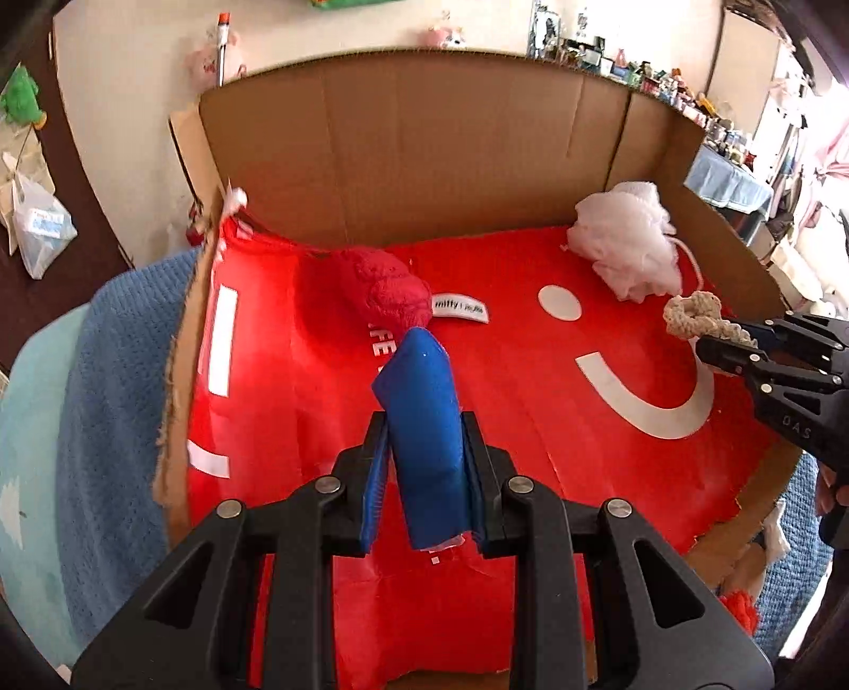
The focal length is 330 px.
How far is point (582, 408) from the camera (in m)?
0.155
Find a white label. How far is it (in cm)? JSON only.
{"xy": [446, 305], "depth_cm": 18.1}
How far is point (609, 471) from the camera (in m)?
0.135
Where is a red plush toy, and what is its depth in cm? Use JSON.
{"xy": [390, 298], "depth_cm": 16.2}
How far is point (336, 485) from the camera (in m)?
0.074
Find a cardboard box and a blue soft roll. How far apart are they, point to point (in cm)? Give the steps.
Cardboard box: pixel (390, 147), depth ≈ 16.3 cm
Blue soft roll: pixel (414, 386), depth ≈ 10.5 cm
Difference across the image ≈ 12.5 cm
Depth difference = 16.3 − 10.5 = 5.8 cm
Straight-line distance = √(difference across the image² + depth difference²) = √(12.5² + 5.8²) = 13.8 cm
